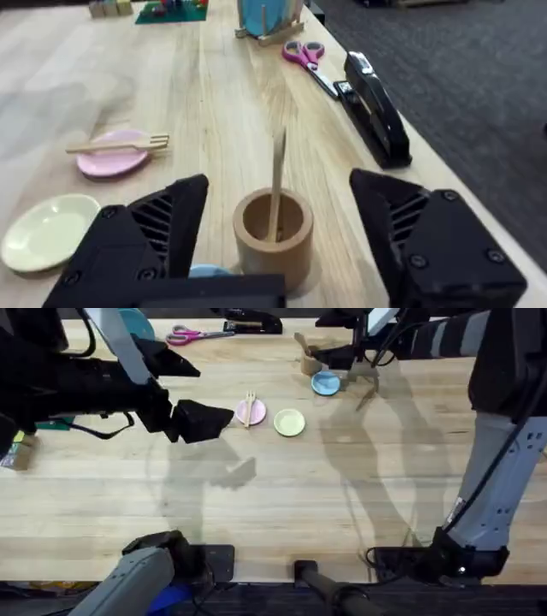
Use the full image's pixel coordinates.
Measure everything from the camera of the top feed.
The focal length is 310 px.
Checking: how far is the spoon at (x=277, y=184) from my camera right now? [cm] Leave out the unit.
23.0
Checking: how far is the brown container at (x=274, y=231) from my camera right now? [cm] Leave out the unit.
23.2
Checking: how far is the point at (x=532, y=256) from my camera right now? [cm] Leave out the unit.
116.3
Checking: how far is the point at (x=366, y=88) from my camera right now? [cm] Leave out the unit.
37.5
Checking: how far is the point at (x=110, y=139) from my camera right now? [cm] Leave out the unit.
37.4
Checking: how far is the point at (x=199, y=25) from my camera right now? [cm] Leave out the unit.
69.3
